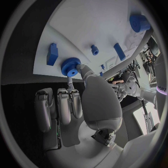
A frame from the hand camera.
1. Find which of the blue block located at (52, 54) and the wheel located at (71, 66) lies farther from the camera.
The wheel.
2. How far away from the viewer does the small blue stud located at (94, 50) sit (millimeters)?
75 millimeters.
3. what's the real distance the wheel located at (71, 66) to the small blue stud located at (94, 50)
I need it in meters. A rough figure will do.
0.07 meters.
